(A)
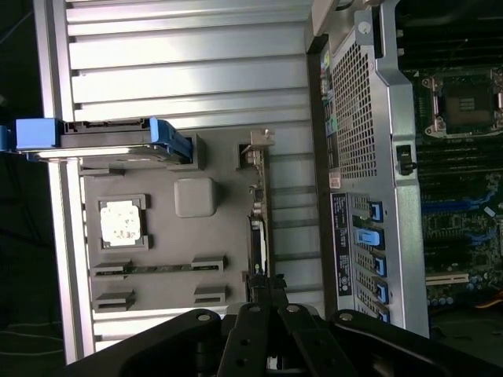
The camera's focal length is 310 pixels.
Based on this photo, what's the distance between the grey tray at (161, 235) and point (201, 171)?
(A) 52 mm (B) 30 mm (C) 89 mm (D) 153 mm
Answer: C
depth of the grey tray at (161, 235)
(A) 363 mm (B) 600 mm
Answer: A
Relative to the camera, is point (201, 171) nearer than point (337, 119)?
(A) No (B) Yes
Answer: A
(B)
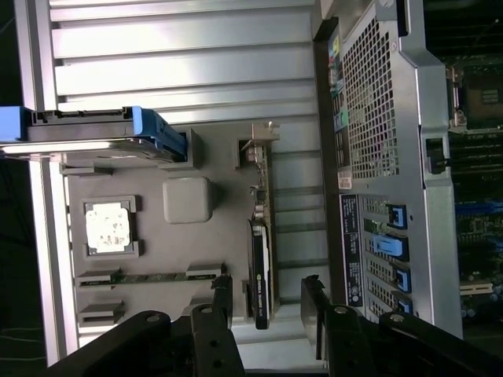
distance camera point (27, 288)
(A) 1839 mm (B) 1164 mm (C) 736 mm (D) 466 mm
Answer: B
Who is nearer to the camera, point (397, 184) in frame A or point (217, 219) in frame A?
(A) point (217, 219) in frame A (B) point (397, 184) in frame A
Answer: B
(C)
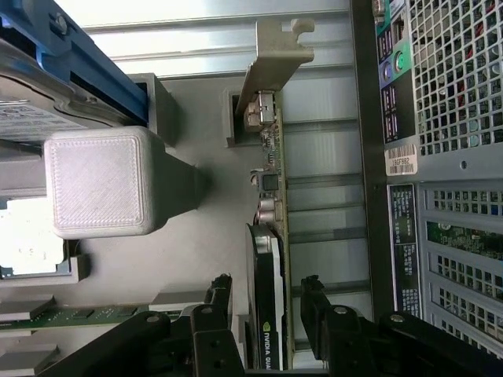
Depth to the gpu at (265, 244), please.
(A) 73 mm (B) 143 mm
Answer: B
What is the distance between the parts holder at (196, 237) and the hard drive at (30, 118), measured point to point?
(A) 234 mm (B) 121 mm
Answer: B
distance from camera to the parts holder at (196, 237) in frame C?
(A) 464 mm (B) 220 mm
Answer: B
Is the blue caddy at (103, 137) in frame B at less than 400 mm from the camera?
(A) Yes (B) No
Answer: A
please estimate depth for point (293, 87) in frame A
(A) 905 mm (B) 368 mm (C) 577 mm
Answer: B
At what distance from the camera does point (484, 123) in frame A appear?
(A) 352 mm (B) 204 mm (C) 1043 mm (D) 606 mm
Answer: A
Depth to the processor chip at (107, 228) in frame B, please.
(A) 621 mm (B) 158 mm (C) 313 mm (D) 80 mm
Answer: C
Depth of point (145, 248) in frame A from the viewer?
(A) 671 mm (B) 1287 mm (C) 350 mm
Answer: C
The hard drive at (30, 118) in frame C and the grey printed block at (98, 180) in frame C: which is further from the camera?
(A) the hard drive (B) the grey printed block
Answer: A
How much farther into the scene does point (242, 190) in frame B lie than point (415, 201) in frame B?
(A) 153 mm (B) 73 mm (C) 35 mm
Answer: A
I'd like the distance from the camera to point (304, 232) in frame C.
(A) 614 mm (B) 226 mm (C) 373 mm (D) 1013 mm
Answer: B
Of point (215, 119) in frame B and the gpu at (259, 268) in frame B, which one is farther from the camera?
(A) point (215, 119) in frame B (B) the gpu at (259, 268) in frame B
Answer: A
